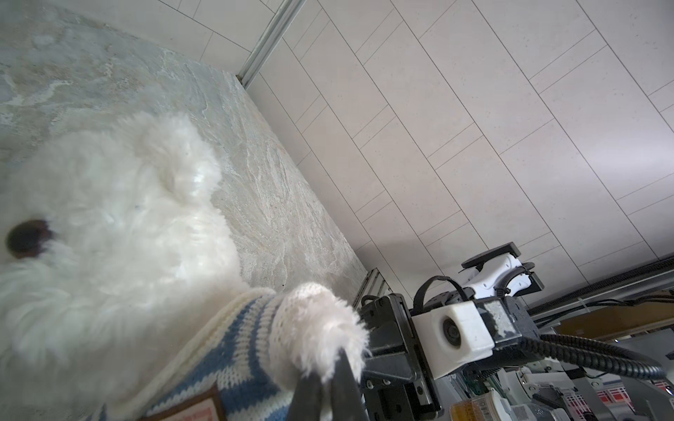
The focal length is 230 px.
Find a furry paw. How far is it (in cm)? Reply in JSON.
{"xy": [305, 349], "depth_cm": 8.0}
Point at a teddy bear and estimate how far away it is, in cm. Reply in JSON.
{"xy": [94, 276], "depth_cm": 8.6}
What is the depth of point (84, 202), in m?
0.089
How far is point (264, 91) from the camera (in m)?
0.775
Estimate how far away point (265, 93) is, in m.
0.775
